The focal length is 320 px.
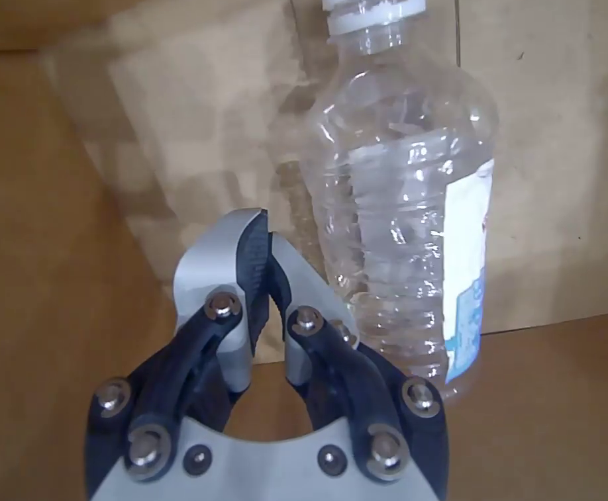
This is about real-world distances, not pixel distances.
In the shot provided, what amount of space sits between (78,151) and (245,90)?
0.088 m

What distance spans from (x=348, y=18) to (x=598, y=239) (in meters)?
0.179

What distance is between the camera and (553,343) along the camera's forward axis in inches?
7.84

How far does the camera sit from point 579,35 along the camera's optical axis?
124 millimetres

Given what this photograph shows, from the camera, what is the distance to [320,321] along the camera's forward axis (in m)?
0.090

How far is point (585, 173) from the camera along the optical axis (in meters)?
0.157

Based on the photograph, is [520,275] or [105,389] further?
[520,275]

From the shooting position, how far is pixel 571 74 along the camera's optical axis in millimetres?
133

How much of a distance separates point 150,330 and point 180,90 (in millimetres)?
131

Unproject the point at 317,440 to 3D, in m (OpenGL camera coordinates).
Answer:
(0.003, -0.037, -0.063)

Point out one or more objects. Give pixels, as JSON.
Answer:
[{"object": "clear white-capped bottle", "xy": [408, 204]}]

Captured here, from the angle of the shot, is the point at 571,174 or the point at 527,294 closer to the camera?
the point at 571,174

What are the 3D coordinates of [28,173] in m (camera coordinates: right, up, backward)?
(-0.111, 0.031, -0.112)

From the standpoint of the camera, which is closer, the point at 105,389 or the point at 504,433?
the point at 105,389

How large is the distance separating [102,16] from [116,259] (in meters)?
0.111

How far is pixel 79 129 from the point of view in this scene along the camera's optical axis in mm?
142

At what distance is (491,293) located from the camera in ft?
0.645

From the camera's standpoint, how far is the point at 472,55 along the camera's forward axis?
0.426ft
